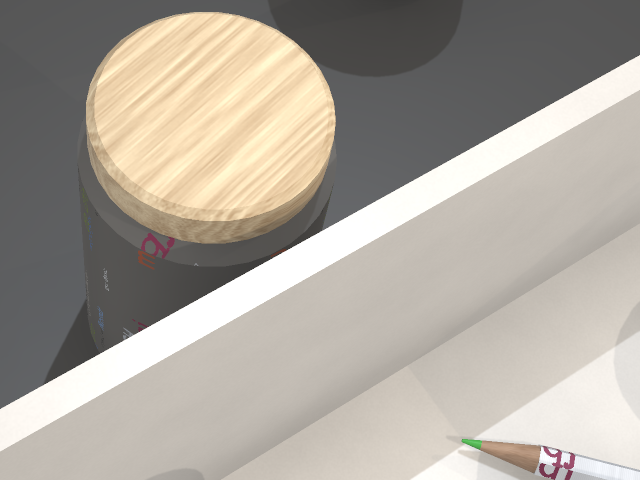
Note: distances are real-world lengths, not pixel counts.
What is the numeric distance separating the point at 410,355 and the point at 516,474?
48 mm

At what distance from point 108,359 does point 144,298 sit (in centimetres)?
6.3

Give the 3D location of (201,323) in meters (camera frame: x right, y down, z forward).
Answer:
(-0.026, 0.018, 0.303)

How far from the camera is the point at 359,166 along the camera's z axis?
0.468 meters

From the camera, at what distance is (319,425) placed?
0.420m

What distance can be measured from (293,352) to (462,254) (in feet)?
0.179

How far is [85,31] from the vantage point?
48.1 cm

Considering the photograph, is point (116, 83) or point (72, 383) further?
point (116, 83)

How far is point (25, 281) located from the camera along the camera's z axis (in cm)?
43.4

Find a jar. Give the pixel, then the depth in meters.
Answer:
[197,164], 0.325 meters

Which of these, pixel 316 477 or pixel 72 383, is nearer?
pixel 72 383

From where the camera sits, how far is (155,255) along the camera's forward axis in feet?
1.098

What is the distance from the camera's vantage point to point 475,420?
426 millimetres

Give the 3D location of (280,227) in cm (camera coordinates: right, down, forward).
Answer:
(-1.0, -0.3, 33.9)

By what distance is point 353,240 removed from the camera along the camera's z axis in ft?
1.040

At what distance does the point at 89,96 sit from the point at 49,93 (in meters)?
0.141

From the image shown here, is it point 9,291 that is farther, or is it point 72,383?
point 9,291

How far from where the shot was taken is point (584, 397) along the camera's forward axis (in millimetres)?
434
